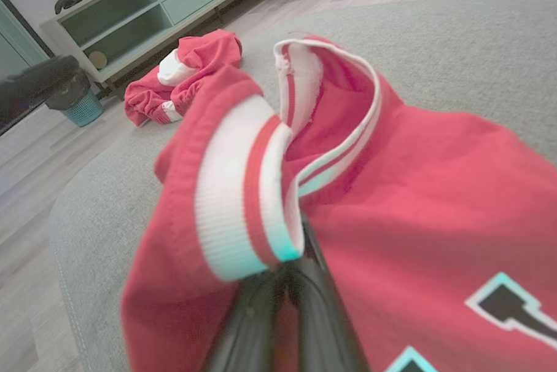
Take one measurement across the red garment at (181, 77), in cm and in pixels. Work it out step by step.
True size ≈ 16.2 cm
Edges: (132, 121), (232, 33)
Apparent size = √((232 - 132)² + (121 - 33)²) = 133 px
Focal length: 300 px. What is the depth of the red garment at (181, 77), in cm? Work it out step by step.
Depth = focal length · true size / apparent size = 300 · 16.2 / 133 = 36.5 cm
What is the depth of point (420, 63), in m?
0.216
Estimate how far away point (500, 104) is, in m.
0.159
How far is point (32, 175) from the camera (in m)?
1.500
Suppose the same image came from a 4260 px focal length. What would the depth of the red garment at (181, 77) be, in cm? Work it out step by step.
Depth = focal length · true size / apparent size = 4260 · 16.2 / 133 = 518.9 cm
